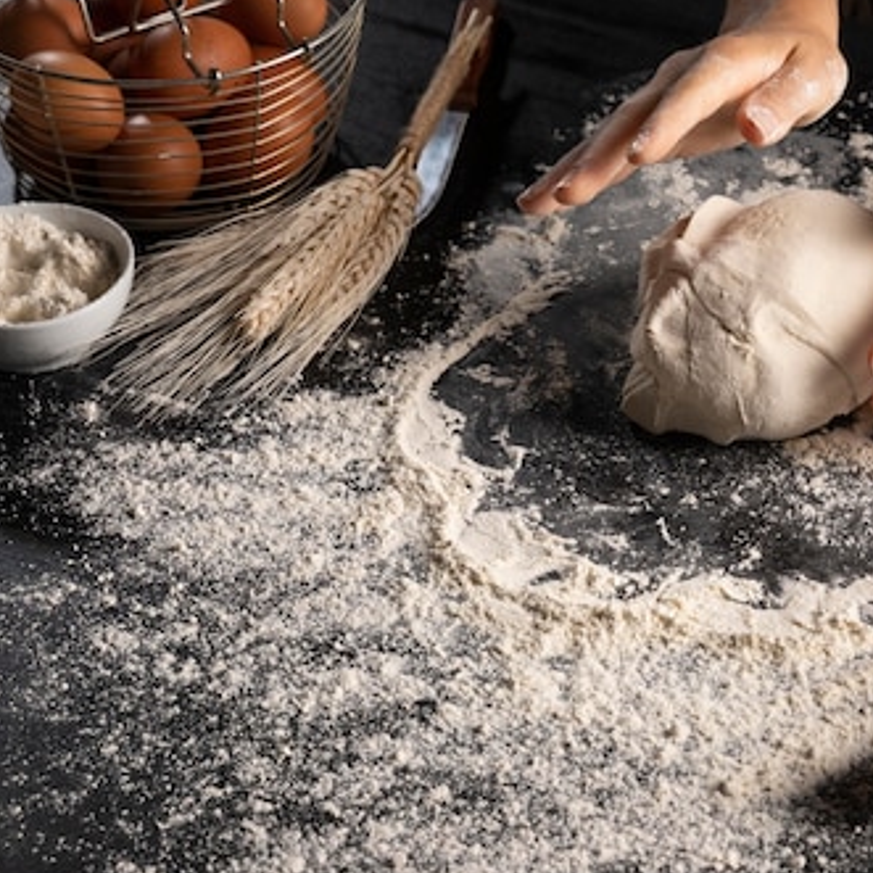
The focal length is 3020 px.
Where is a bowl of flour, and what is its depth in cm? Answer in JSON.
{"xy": [27, 283], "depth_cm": 129.5}
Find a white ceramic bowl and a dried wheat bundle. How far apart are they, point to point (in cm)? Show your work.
White ceramic bowl: at (27, 333), depth ≈ 126.5 cm
Dried wheat bundle: at (275, 275), depth ≈ 130.2 cm
Gap across the image ≈ 10.3 cm
Depth gap = 130.2 − 126.5 = 3.7 cm
Distance = √(gap across the image² + depth gap²) = √(10.3² + 3.7²) = 10.9 cm
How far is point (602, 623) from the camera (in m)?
1.186
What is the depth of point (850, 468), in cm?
126.2
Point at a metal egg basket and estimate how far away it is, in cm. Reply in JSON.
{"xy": [233, 101], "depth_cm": 131.4}
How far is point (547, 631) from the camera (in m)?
1.182
